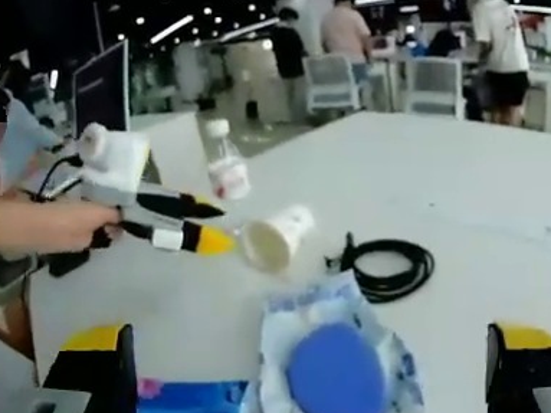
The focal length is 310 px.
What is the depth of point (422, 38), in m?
2.709
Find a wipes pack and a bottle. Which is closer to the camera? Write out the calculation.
Wipes pack: at (341, 399), depth ≈ 19.9 cm
Bottle: at (230, 180), depth ≈ 42.7 cm
Compare the depths: 19.9 < 42.7
Closer to the camera: wipes pack
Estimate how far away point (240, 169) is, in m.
0.435
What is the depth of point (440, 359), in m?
0.224
